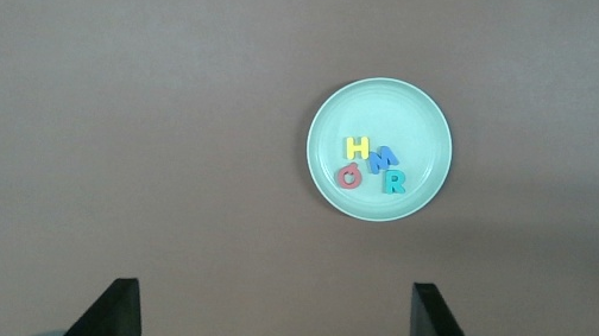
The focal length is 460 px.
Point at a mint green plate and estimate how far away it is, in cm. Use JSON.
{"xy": [396, 111], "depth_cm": 65.1}
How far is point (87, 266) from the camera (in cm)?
67.6
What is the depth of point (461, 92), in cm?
65.3
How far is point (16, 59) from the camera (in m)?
0.656
